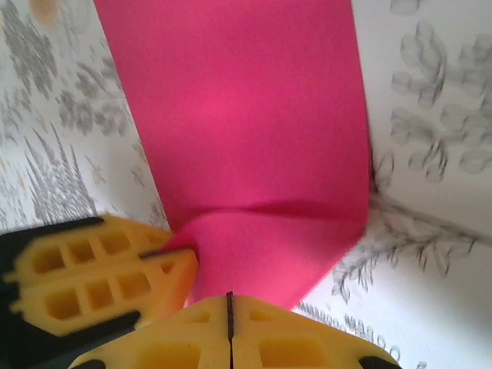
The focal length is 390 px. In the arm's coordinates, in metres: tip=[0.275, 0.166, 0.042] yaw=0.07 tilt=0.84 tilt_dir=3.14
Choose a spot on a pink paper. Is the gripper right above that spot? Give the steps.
Pink paper: pixel (228, 24)
Spot straight below the gripper: (306, 262)
Error right in the image ≈ -0.032 m
Error up in the image ≈ 0.063 m
Image right, in the arm's axes = (cos(yaw), sin(yaw)) = (cos(0.07), sin(0.07)) = (0.998, 0.070)
Image up, in the arm's axes = (-sin(yaw), cos(yaw)) = (-0.070, 0.998)
Move = error right × image right + error up × image up = -0.032 × (0.998, 0.070) + 0.063 × (-0.070, 0.998) = (-0.036, 0.061) m
New position = tip + move = (0.275, 0.166) + (-0.036, 0.061) = (0.239, 0.227) m
Distance to move = √((-0.036)² + 0.061²) = 0.071 m
Lined up (within 0.02 m)? 0.071 ≥ 0.02, so no
